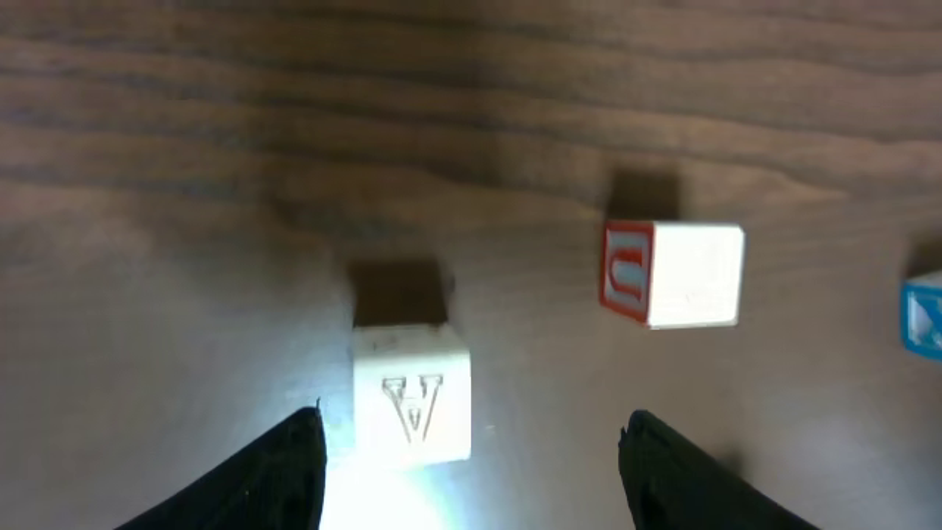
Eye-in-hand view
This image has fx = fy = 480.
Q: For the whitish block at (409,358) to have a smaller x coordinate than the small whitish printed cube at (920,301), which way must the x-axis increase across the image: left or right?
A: right
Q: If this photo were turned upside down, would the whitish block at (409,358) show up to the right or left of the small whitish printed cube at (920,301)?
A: right
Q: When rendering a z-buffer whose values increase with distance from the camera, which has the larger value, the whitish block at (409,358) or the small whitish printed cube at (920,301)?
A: the small whitish printed cube
